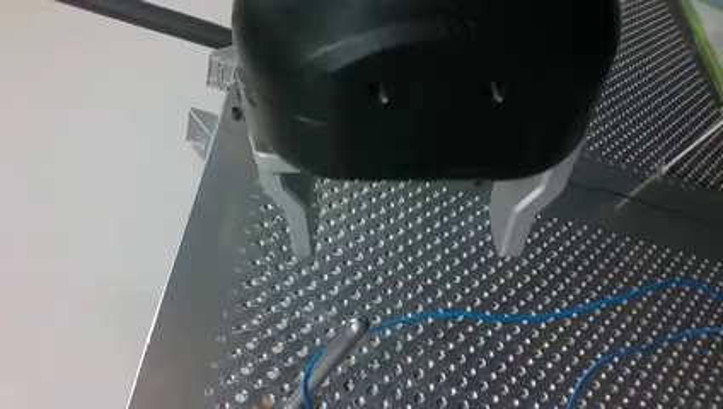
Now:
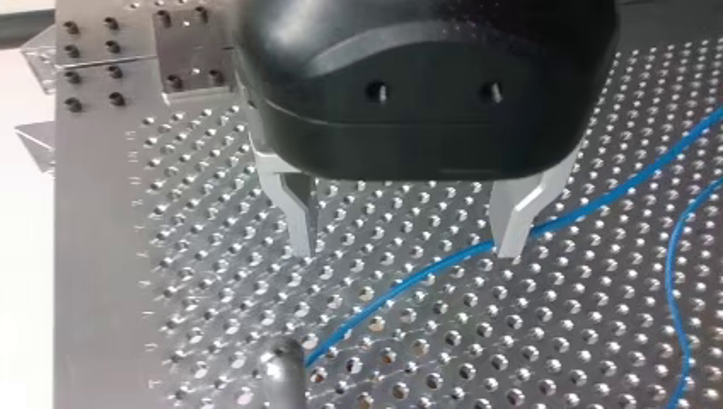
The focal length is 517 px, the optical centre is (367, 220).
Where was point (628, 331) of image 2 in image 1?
out of view
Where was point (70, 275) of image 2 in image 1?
[193, 244]
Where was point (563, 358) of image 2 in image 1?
out of view
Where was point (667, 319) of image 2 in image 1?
out of view
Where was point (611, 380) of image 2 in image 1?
out of view
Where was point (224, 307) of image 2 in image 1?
[280, 309]
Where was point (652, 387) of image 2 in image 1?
out of view
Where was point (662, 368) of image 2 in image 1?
out of view
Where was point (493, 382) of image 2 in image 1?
out of view
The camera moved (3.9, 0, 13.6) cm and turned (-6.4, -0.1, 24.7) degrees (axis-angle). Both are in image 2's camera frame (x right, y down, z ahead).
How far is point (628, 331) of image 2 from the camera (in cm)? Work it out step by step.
Match in image 1: out of view, so can't triangulate
Depth: about 31.3 cm
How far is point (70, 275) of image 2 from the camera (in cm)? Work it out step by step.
Match in image 1: (193, 244)
Lens distortion: small
Corrected for the turn = (193, 244) rotated by (6.4, 0.1, -24.7) degrees = (209, 258)
Disparity in x = 209 - 70 = 139 px
Pixels from centre = 209 - 367 = -158 px
Depth = (focal length * move right - pixels from centre * move ahead) / disparity = (517 * 3.9 - (-158) * 13.6) / 139 = (2016.3 - (-2148.8)) / 139 = 4165.1 / 139 = 30.0 cm
